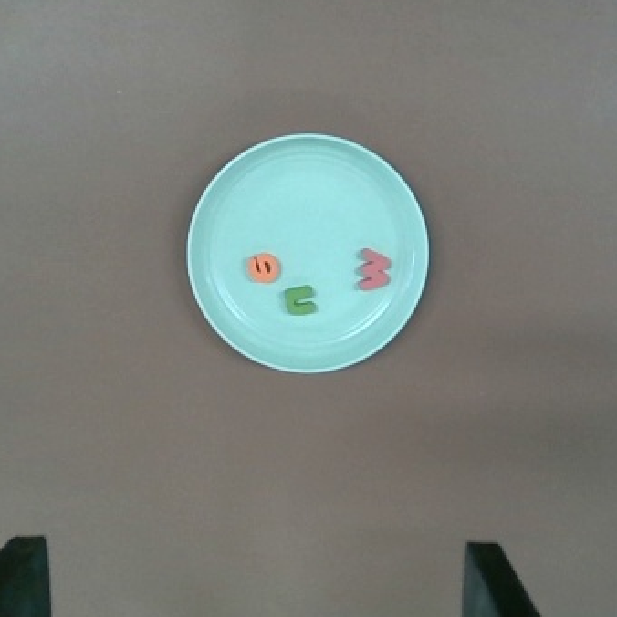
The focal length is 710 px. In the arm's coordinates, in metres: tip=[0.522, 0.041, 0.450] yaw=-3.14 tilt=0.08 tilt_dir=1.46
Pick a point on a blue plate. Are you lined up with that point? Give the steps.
Blue plate: at (307, 241)
Going straight down, the gripper lands at: (295, 269)
Offset right in the picture ≈ 0.010 m
Offset up in the picture ≈ 0.023 m
Picture right, in the arm's axes = (cos(yaw), sin(yaw)) = (cos(-3.14), sin(-3.14)) = (-1.000, -0.002)
Picture up, in the arm's axes = (-sin(yaw), cos(yaw)) = (0.002, -1.000)
Move = offset right × picture right + offset up × picture up = 0.010 × (-1.000, -0.002) + 0.023 × (0.002, -1.000) = (-0.010, -0.023) m
New position = tip + move = (0.522, 0.041) + (-0.010, -0.023) = (0.512, 0.018) m
Distance to move = √((-0.010)² + (-0.023)²) = 0.025 m
Lined up (within 0.02 m)? 0.025 ≥ 0.02, so no
